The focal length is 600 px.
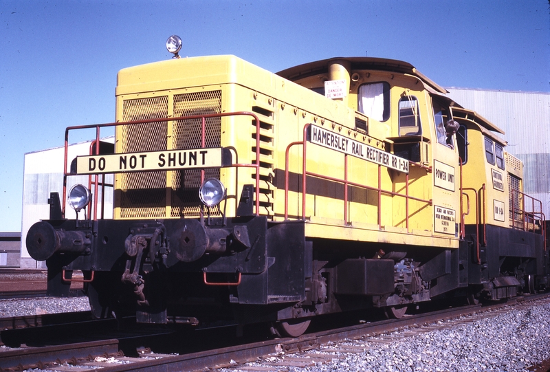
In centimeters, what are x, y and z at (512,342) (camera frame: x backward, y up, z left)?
(-694, -183, -277)

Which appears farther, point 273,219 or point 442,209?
point 442,209

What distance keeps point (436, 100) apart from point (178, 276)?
17.1 feet

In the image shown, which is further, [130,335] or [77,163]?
[130,335]

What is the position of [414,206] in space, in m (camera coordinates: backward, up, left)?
(-8.54, -0.30, -2.00)

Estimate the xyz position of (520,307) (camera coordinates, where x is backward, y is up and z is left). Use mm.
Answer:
(-11750, -2399, -4845)

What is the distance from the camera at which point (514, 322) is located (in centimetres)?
894

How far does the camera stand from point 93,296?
20.4ft

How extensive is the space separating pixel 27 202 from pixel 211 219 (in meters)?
32.5

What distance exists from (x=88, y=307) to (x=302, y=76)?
6113 mm

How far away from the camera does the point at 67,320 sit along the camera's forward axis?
8531mm

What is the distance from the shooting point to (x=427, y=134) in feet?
27.9

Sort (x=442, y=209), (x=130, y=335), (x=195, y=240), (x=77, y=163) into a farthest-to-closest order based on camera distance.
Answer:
(x=442, y=209)
(x=130, y=335)
(x=77, y=163)
(x=195, y=240)

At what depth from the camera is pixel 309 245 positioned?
572cm

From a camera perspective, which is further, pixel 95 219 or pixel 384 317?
pixel 384 317

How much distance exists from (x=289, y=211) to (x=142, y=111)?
1.92 m

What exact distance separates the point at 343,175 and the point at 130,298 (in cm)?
317

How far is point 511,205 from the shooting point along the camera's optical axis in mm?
12969

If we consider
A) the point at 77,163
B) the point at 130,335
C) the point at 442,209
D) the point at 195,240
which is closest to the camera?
the point at 195,240

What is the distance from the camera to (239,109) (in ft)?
19.6

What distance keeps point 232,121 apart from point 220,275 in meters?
1.50

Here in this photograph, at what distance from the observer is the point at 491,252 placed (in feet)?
34.9

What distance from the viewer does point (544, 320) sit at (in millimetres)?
9203
